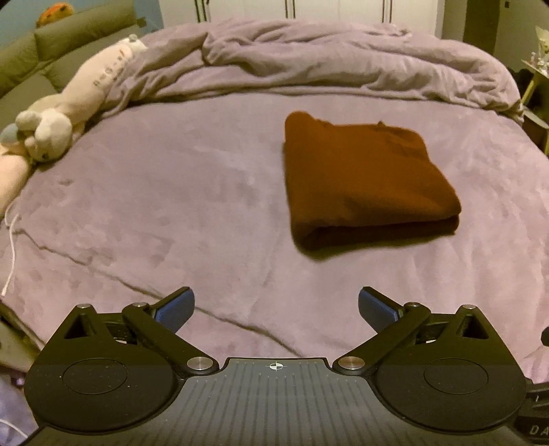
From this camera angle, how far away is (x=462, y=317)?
7.2 cm

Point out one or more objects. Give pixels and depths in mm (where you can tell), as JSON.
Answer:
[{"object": "crumpled purple duvet", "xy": [326, 58], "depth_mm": 564}, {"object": "cream plush toy", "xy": [69, 106]}, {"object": "purple bed sheet", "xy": [171, 213], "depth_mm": 350}, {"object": "rust-brown garment", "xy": [363, 178], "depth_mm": 284}]

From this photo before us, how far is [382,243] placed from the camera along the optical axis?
28.4 cm

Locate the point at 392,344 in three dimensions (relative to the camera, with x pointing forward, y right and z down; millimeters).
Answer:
(68, 36, 36)

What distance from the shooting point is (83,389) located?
4.0 cm

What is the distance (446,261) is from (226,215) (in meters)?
0.288

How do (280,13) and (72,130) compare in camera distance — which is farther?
(280,13)

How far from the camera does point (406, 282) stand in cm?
25.0

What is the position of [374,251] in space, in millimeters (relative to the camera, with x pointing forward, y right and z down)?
(278, 114, 28)

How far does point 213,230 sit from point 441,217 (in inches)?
11.21

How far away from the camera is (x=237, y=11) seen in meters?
1.609

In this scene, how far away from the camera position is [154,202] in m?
0.369

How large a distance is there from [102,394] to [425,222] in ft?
1.123

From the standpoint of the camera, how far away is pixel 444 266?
0.255 metres

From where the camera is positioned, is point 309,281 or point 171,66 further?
point 171,66

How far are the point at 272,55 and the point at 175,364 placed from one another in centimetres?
72.8

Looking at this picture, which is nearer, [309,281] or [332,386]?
[332,386]

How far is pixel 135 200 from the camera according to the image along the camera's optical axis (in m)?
0.376
